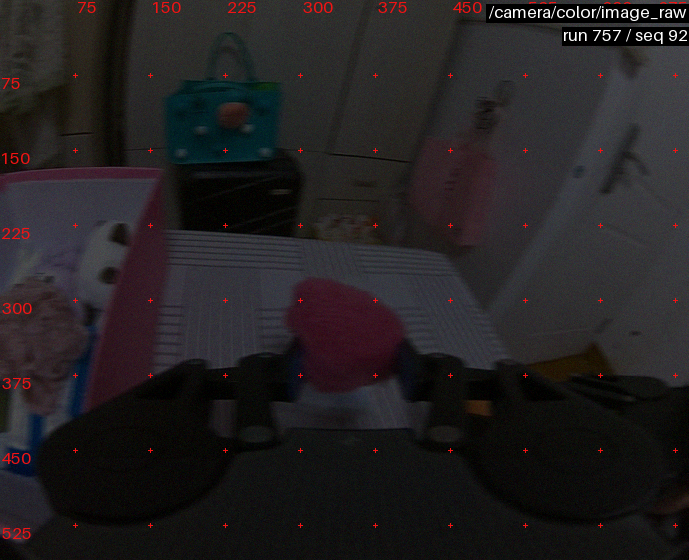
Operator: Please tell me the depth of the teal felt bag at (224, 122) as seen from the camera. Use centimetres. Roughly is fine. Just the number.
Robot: 68
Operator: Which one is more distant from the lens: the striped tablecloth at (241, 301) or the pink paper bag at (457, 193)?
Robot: pink paper bag
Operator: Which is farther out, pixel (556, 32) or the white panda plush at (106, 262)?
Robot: pixel (556, 32)
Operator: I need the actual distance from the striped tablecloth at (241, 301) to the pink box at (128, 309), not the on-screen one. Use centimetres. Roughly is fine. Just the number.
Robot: 14
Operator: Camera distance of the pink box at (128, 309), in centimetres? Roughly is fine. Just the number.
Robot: 16
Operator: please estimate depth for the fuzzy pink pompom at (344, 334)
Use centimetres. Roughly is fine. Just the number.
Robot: 13
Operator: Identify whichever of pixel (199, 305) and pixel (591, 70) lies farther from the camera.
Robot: pixel (591, 70)
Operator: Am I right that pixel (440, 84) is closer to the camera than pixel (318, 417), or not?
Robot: No
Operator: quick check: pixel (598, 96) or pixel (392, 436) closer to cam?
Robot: pixel (392, 436)
